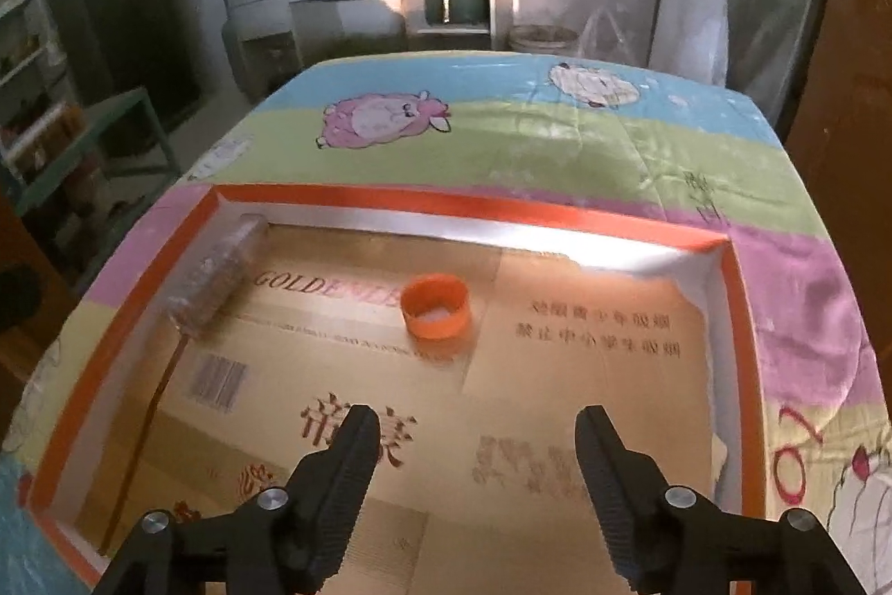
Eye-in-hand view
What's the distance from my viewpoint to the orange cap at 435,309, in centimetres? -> 18.9 cm
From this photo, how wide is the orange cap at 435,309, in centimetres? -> 2.9 cm
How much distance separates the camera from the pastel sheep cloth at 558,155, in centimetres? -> 27.7 cm
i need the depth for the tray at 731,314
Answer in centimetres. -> 16.3 cm
